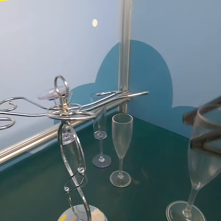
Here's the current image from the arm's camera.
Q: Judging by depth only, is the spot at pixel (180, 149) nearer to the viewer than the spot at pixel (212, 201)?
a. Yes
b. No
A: b
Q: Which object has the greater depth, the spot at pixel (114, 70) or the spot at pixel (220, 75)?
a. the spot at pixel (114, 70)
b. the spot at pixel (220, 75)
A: a
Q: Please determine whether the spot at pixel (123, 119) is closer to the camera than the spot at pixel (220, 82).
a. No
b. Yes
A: b
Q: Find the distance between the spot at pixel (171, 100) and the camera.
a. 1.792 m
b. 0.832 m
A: b
